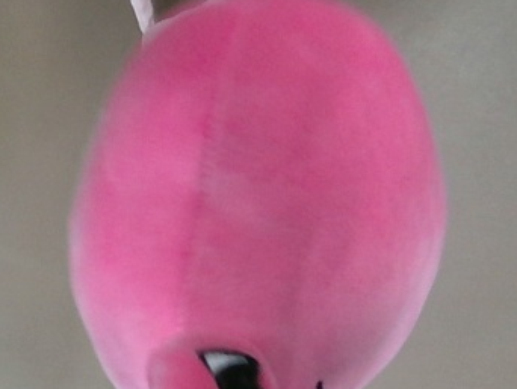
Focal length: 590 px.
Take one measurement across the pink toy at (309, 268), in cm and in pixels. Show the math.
Physical span ≈ 12.6 cm
Edges: (85, 323), (442, 236)
Apparent span = √((442 - 85)² + (323 - 236)²) = 367 px
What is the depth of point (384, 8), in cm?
42.0
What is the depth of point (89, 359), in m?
0.85
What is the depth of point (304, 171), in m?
0.18
